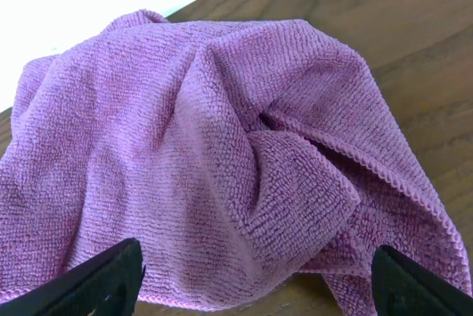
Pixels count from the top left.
### Determine the lateral and vertical displacement of the end effector required to align it with the cloth seen at (208, 143) in the gripper's own frame. I need it in centimetres. Digits only. Positive means right and down.
-1.8, -3.0

### How far ahead along the tool axis is the cloth seen at (208, 143) from the TCP in centimetres? Digits only.
3.2

